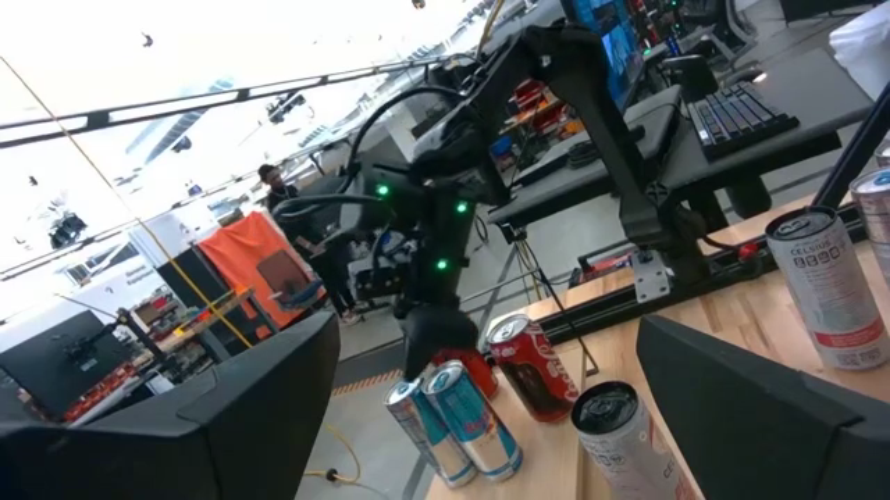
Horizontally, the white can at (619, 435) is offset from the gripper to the right.
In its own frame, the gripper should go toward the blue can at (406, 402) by 57 mm to the left and 264 mm down.
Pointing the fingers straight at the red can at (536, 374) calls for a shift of 86 mm to the right and 243 mm down.
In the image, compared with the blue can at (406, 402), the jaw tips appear higher.
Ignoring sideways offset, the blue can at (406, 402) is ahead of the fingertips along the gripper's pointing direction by 310 mm.
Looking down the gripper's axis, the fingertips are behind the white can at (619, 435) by 164 mm.
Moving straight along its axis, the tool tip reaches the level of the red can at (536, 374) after 332 mm.
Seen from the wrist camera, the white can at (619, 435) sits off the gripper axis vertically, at 178 mm down.
